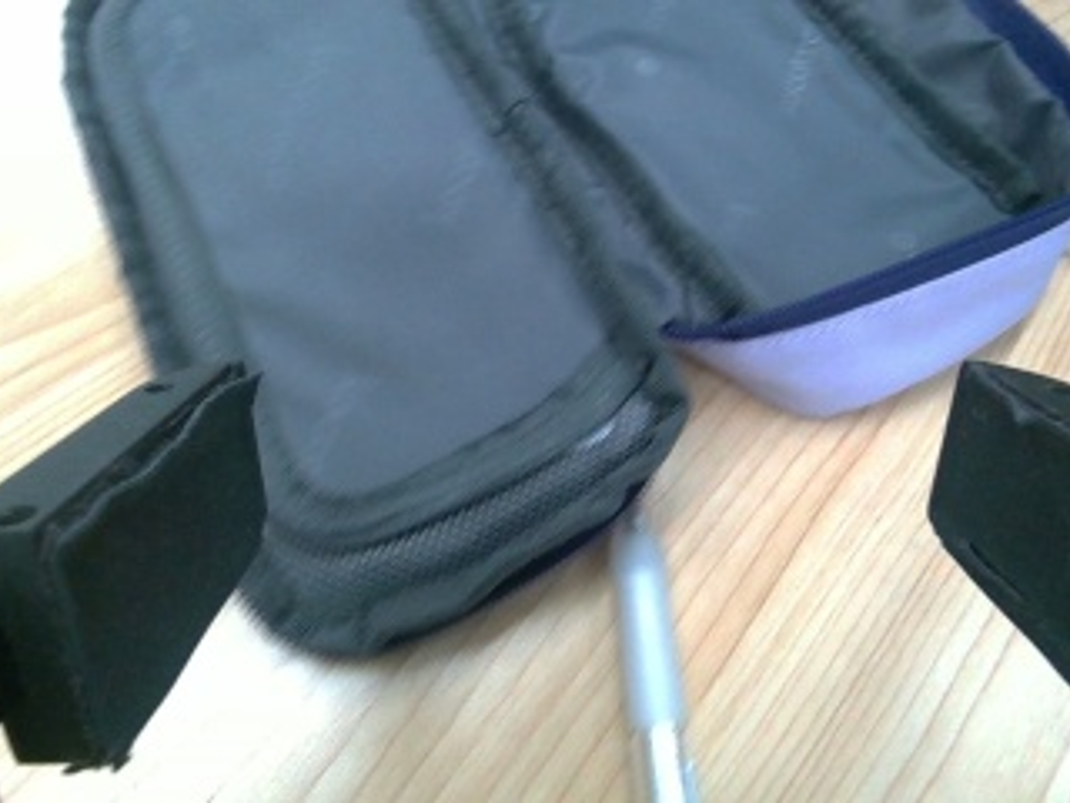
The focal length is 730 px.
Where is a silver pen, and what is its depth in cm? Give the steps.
Position in the image: (650, 660)
Endpoints: (624, 662), (677, 656)
Size in pixels = √((677 − 624)² + (662 − 656)²) = 53 px
Physical size ≈ 1.1 cm
Depth = focal length × physical size / size in pixels = 730 × 1.1 / 53 = 15.2 cm
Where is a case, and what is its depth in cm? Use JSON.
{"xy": [396, 286], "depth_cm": 16.6}
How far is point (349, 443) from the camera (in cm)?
15.3
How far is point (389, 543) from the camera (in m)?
0.145
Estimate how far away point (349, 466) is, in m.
0.150
